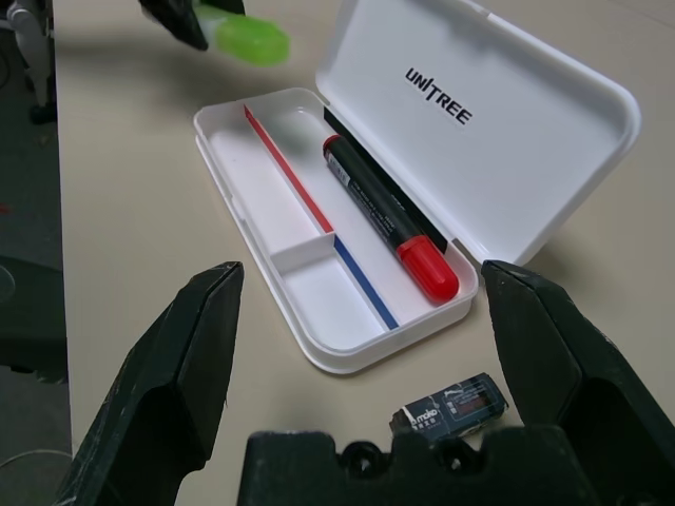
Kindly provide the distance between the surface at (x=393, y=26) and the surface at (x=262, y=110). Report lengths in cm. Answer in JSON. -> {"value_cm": 10.1}
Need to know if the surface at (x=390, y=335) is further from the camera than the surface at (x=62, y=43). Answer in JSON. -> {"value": false}
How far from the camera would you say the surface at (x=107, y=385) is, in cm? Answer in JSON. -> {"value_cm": 16.5}
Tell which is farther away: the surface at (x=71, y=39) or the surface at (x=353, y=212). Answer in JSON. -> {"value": "surface at (x=71, y=39)"}
